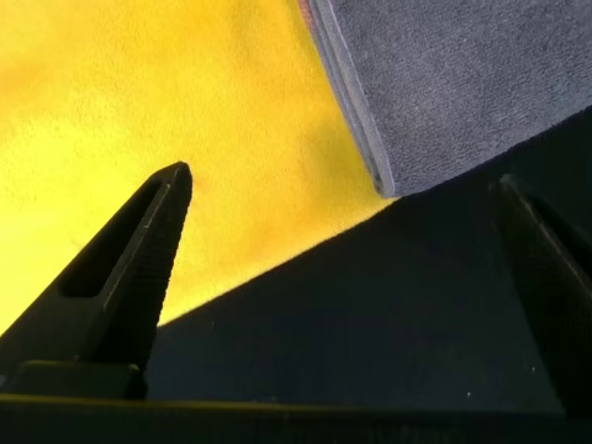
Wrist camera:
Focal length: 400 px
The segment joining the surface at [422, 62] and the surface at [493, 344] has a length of 172 mm.
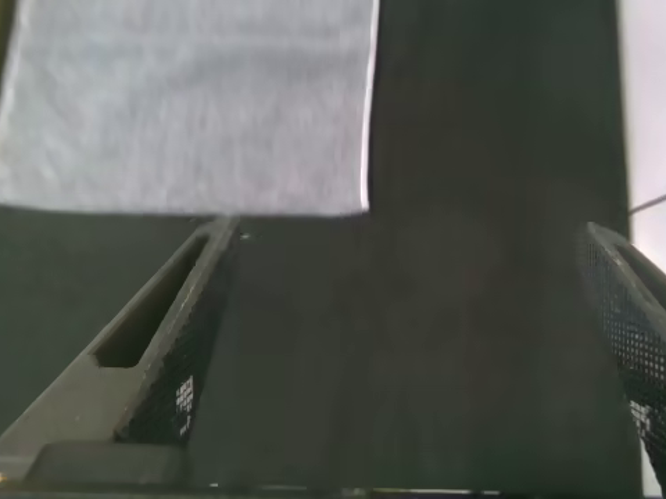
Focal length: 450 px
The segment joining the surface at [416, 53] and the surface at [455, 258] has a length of 195 mm.
